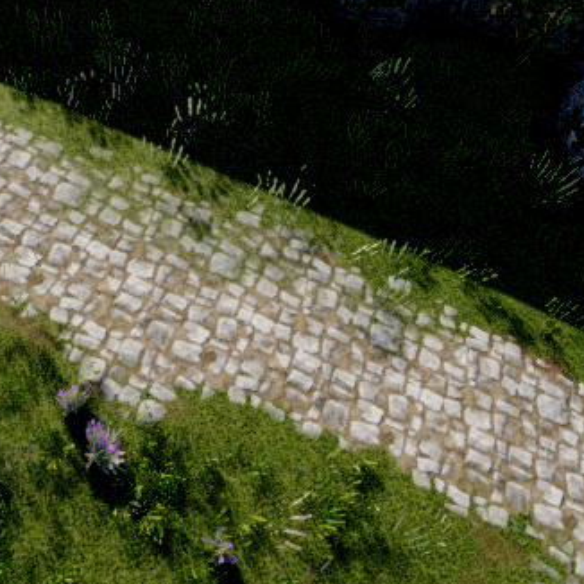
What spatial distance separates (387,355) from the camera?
932 centimetres

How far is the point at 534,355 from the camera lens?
10.2 m

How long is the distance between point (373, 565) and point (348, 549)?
36 cm

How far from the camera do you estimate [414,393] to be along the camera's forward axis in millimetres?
9090

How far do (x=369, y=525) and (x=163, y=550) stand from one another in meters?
2.71

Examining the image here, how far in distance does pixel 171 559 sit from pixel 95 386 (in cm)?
236

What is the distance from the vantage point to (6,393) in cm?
695

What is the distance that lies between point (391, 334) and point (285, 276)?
6.25 ft

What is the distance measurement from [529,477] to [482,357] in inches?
73.6

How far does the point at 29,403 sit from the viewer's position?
6.99 metres

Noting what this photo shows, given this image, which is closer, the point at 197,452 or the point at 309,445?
the point at 197,452

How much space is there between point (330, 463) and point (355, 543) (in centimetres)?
102

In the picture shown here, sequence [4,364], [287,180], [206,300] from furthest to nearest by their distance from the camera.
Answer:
[287,180]
[206,300]
[4,364]

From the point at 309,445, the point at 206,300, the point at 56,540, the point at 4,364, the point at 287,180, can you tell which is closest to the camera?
the point at 56,540

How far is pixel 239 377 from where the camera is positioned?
323 inches

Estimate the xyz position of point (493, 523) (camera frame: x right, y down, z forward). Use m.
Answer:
(2.65, 3.16, 8.41)

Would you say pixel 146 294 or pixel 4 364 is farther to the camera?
pixel 146 294

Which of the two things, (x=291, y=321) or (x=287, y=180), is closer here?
(x=291, y=321)

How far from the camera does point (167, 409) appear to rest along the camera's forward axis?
25.0 feet

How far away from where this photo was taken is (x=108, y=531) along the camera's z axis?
6.61 m

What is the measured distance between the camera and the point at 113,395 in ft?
24.4

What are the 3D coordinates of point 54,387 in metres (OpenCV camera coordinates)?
(-3.11, 1.26, 7.08)

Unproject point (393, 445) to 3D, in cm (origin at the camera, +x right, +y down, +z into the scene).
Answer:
(135, 217, 848)
